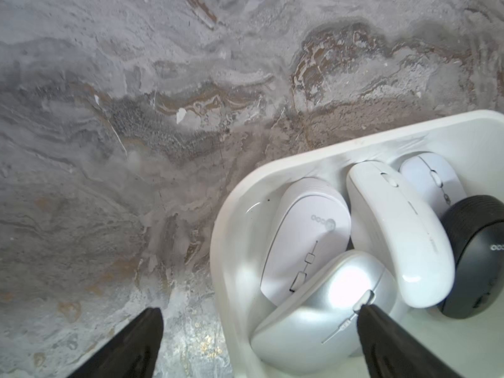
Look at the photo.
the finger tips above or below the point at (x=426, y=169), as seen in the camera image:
Below.
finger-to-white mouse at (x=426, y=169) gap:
185 mm.
